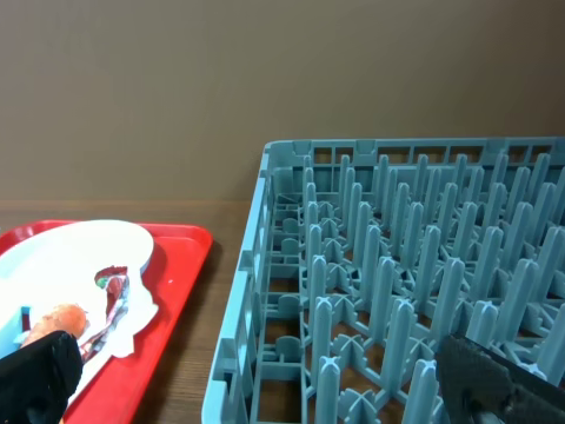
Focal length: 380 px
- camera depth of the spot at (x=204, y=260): 19 inches.
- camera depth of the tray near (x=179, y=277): 17 inches.
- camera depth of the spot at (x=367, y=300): 15 inches.
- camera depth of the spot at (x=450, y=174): 22 inches.
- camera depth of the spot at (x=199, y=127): 23 inches.
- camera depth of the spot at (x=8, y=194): 25 inches.
